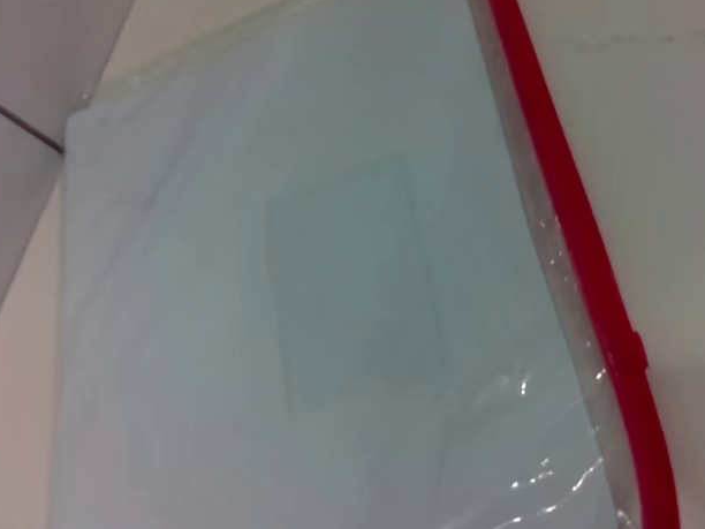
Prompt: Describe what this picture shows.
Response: A clear plastic pouch with a red zip edge lies on a pale surface, holding something pale and flat with a faint darker rectangle in the middle.

Prompt: Range to the zipper at (x=583, y=254)? Use millimetres. Return JSON.
Response: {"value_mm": 224}

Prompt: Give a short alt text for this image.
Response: Clear zip pouch with red edge

Prompt: Depth of the bag at (x=331, y=312) from the viewer? Use millimetres. Return JSON.
Response: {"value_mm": 255}

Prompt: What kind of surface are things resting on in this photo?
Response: They are resting on a plain, pale, off-white surface.

